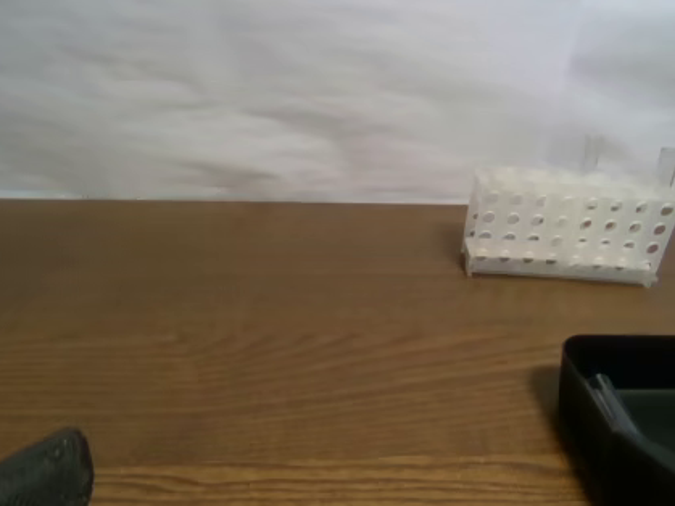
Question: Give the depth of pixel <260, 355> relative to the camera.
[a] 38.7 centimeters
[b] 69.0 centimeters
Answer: a

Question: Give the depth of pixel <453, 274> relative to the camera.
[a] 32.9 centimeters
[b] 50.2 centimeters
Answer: b

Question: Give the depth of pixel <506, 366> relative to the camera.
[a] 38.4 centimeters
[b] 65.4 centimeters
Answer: a

